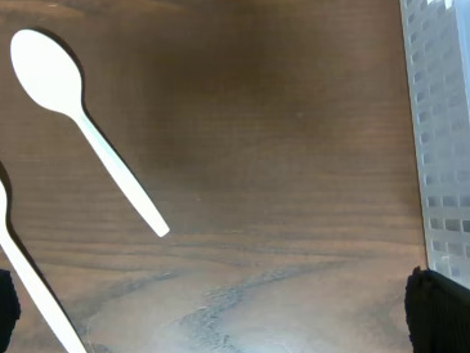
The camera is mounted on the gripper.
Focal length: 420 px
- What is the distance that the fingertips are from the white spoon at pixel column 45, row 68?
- approx 243 mm
